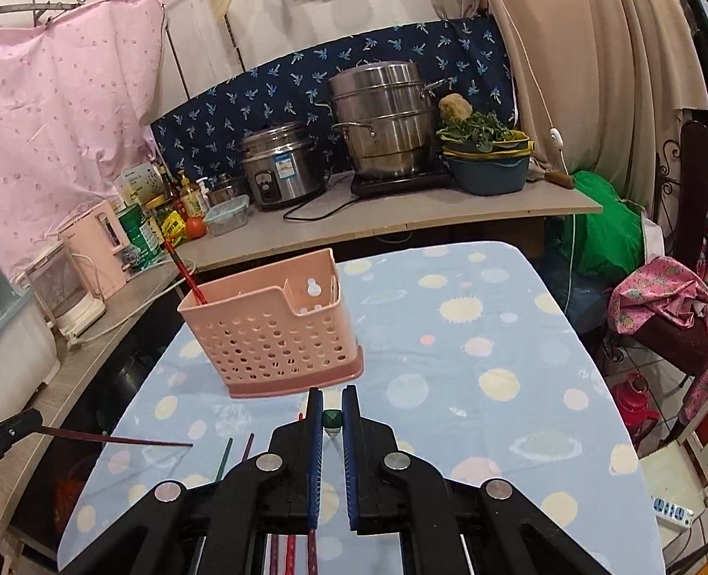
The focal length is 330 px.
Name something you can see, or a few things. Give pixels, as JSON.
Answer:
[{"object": "dark red chopstick", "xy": [120, 439]}]

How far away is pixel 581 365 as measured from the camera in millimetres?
307

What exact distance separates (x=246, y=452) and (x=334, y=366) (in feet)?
0.47

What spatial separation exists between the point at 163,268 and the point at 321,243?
442 millimetres

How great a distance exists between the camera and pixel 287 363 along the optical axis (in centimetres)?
36.9

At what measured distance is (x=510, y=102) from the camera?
35.26 inches

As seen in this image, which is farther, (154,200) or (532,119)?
(154,200)

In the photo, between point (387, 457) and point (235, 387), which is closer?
point (387, 457)

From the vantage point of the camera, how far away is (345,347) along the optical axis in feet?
1.21

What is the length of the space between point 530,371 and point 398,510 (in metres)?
0.33

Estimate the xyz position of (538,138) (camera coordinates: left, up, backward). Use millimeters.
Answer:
(-646, 531, -931)

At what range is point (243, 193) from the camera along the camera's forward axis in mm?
1158

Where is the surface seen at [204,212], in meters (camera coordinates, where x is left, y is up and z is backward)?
(0.563, 0.295, -1.139)

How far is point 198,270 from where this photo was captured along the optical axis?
2.575ft

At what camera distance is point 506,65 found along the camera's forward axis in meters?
0.85

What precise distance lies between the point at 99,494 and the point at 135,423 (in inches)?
5.34

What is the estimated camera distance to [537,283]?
461 millimetres

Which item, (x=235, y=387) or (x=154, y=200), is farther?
(x=154, y=200)
